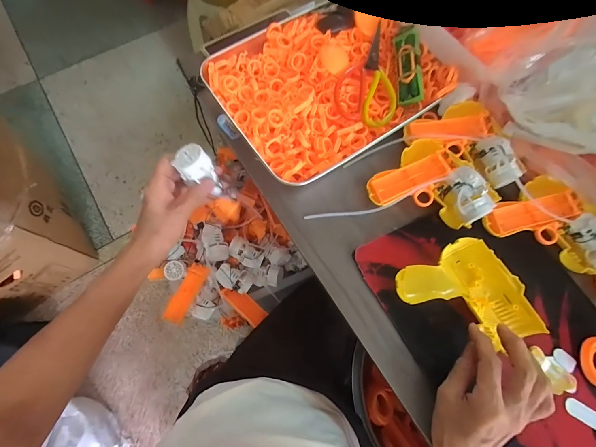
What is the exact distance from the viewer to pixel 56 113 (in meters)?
1.317

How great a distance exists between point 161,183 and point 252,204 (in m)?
0.229

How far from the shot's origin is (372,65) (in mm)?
425

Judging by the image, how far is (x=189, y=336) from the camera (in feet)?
3.308

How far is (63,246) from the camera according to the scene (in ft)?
3.159

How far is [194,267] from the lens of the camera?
1.791 ft

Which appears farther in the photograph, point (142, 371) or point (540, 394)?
point (142, 371)

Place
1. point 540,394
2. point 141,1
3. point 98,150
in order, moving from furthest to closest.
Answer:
point 141,1 → point 98,150 → point 540,394

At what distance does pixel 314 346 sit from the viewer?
0.477m

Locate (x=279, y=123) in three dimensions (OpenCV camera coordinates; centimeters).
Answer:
(-2.5, -13.4, 38.9)

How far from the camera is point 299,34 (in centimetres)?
43.2

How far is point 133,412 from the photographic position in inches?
36.74

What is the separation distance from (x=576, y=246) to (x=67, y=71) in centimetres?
200.3

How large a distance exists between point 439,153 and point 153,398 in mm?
1084

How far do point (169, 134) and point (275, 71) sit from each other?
101.8 centimetres

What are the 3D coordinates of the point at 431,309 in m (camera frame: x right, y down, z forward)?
(0.166, 0.108, 0.364)

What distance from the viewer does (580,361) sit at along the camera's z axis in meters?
0.337

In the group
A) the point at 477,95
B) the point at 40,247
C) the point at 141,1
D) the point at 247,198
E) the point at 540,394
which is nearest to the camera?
the point at 540,394

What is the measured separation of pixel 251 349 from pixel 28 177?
85.6 centimetres

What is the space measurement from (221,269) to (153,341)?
66.3 cm

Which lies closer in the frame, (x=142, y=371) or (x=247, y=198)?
(x=247, y=198)

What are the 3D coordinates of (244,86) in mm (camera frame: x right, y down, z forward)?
(-77, -197, 419)

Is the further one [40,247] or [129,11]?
[129,11]
